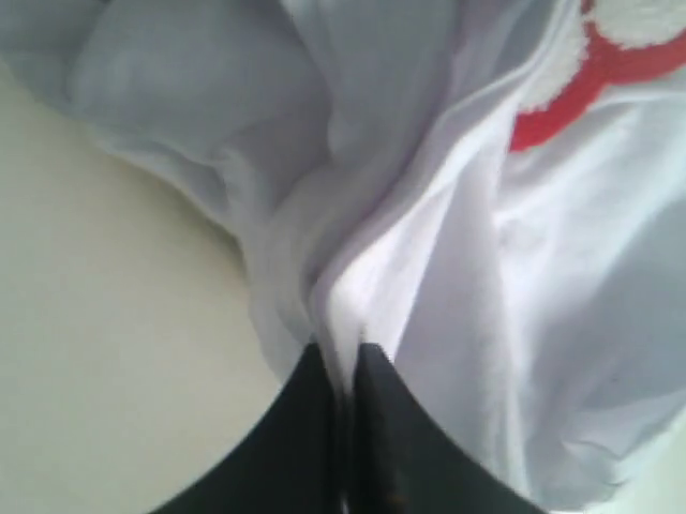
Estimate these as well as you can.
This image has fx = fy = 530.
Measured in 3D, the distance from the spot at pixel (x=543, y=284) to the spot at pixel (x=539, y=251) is 0.7 inches.
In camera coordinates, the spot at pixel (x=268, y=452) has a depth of 2.9 inches.
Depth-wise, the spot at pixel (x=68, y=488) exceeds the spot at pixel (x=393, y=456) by 4.5 inches.
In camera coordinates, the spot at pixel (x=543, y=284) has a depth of 8.0 inches.
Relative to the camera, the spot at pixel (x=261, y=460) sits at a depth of 2.8 inches.
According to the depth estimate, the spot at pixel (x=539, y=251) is 7.5 inches from the camera.
